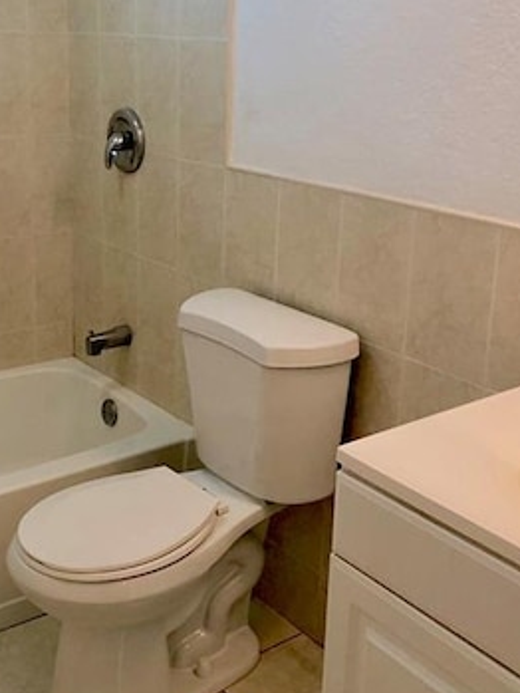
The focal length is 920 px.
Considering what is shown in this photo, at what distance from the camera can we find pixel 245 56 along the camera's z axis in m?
2.06

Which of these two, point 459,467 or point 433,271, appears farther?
point 433,271

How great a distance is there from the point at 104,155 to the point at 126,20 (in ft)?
1.27

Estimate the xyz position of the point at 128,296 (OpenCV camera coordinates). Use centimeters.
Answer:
(-38, -15, 264)

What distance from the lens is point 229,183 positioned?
217 centimetres

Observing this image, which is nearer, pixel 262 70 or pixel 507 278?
pixel 507 278

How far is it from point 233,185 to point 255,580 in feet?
2.99

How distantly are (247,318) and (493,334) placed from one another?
542 mm

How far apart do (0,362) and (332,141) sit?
1452mm

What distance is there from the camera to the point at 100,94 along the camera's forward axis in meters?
2.59

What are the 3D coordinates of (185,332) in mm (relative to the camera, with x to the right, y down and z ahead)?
(-166, -34, 2039)

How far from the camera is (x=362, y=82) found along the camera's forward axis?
1801mm

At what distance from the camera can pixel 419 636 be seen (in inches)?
49.6

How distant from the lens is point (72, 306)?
2.95 m

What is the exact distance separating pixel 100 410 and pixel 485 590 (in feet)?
5.90

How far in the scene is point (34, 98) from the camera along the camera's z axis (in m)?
2.70

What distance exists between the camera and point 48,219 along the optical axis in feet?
9.26

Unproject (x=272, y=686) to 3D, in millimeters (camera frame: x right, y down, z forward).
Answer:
(27, 749, 2095)

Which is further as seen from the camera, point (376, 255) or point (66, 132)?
point (66, 132)

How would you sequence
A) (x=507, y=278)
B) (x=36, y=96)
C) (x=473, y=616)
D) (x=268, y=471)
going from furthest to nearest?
(x=36, y=96) → (x=268, y=471) → (x=507, y=278) → (x=473, y=616)

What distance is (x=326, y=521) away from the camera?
2140 mm

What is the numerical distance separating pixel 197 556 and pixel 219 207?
84 centimetres

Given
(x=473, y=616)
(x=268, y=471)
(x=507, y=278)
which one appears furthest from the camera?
(x=268, y=471)
